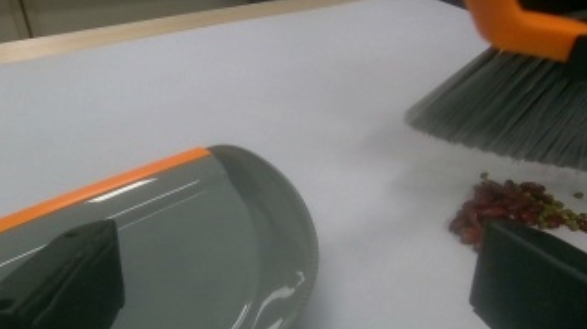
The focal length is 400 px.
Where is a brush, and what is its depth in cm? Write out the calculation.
Position in the image: (536, 105)
Opposite edges: (515, 158), (541, 14)
Size in pixels = √((541 - 515)² + (158 - 14)²) = 146 px
Actual size ≈ 7.9 cm
Distance from the camera = focal length · actual size / size in pixels = 400 · 7.9 / 146 = 21.6 cm
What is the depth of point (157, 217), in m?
0.213
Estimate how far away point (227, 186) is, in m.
0.237
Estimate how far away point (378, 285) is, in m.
0.198
